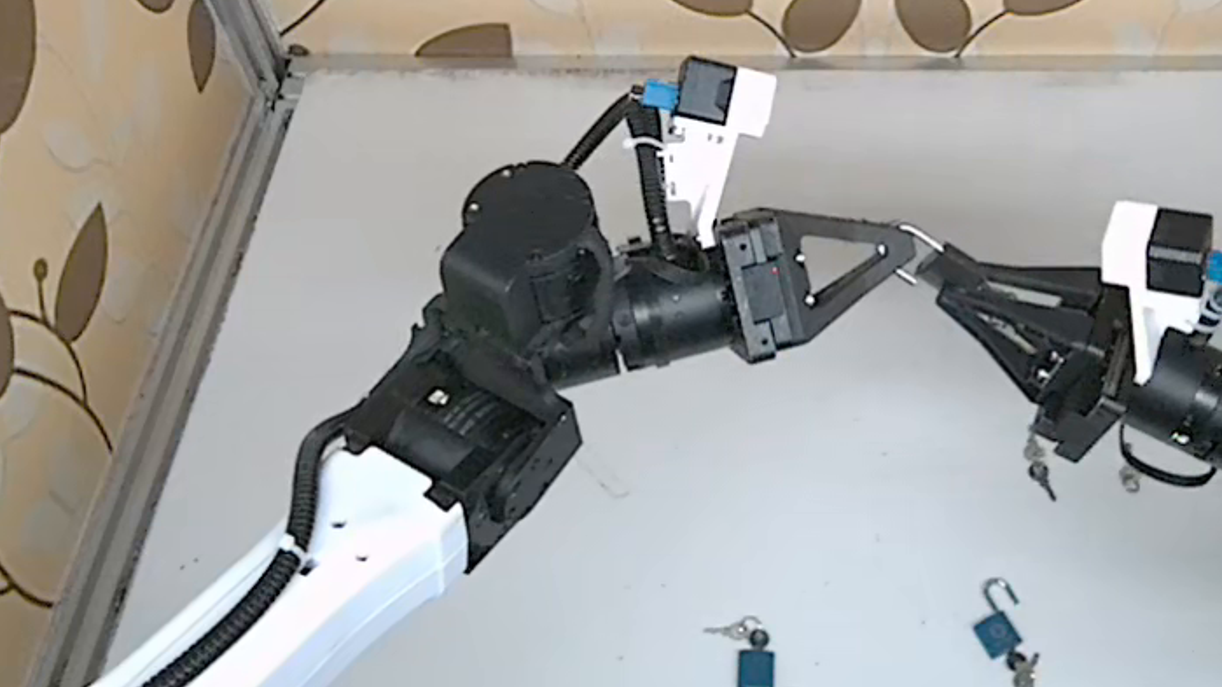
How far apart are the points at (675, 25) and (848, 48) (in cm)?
16.9
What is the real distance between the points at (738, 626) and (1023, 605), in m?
0.199
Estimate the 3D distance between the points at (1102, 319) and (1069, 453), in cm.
7.3
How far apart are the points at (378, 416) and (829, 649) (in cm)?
43.7
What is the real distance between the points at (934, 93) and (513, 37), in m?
0.411
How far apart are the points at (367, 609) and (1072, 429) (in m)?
0.334
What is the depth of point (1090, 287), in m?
0.656
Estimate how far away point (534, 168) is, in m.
0.566
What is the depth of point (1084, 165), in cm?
117.1
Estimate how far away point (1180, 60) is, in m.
1.259
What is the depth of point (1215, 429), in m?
0.653
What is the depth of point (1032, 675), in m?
0.866
